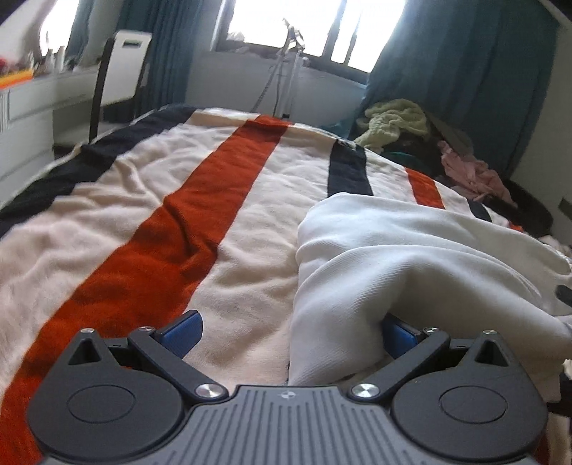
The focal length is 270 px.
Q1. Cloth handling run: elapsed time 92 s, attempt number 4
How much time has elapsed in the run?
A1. 92 s

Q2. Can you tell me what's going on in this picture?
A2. A black gripper with blue tips is at a bunched-up white cloth lying on a striped cover, with windows, dark curtains and a pile of clothes behind it.

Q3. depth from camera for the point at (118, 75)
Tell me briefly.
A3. Roughly 836 millimetres.

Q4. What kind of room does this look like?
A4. a bedroom

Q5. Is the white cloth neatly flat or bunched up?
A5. bunched up

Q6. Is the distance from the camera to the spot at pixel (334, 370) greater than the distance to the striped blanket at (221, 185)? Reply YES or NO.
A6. NO

